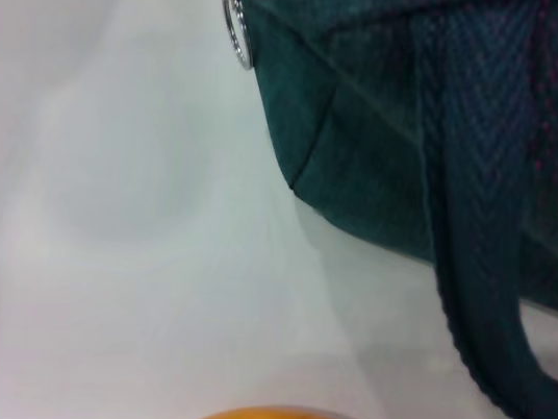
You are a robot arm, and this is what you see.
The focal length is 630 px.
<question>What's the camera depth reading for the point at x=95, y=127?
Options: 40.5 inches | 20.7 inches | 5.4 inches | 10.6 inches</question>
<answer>10.6 inches</answer>
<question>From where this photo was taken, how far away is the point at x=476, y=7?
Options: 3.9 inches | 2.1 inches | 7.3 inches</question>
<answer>3.9 inches</answer>
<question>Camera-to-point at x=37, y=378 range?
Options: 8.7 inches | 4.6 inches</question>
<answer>8.7 inches</answer>
